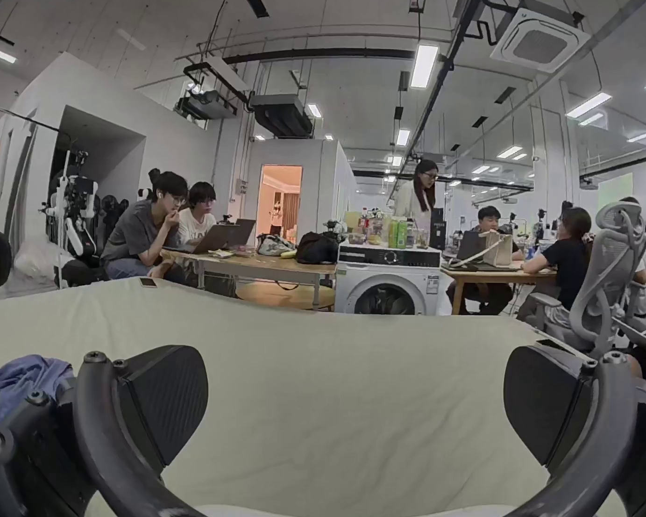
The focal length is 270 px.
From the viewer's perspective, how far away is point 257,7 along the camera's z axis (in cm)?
368.7

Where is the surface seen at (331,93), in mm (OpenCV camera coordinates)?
(153, -5024, 7092)

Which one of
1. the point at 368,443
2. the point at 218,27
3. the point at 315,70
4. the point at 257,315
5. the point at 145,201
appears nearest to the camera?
the point at 368,443

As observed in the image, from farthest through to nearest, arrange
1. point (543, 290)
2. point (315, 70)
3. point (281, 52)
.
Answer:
1. point (315, 70)
2. point (281, 52)
3. point (543, 290)

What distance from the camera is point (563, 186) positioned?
4.416m

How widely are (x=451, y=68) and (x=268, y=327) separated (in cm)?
452.3

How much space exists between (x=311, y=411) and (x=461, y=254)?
140.9 cm

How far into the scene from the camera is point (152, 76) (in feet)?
17.666

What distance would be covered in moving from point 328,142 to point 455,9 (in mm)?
4370

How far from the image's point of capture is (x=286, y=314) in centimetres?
114.5

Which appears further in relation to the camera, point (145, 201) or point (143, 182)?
point (143, 182)

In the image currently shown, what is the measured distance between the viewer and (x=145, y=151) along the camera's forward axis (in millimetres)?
4190

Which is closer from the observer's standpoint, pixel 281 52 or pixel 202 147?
pixel 281 52

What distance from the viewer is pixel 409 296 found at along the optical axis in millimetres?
1463

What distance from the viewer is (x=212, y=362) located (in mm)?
647

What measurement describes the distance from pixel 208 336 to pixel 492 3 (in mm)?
3667

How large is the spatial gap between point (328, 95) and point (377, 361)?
8.377 meters

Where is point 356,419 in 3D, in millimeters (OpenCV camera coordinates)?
(57, 325, 476)

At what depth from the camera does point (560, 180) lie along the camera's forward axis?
442.9 cm

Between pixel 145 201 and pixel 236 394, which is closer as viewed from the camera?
pixel 236 394

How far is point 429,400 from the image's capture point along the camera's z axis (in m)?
0.521

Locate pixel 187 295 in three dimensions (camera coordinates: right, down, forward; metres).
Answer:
(-0.656, 0.192, 1.192)

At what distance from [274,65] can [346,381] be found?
301.06 inches
